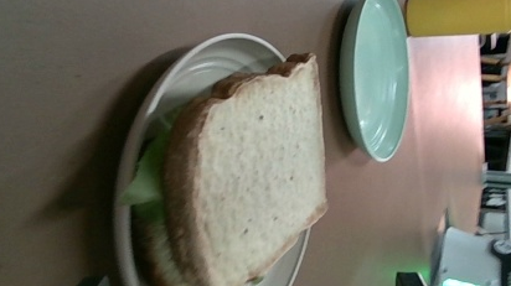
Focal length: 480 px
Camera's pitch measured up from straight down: 58°
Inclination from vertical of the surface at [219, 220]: 88°
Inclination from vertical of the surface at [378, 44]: 82°
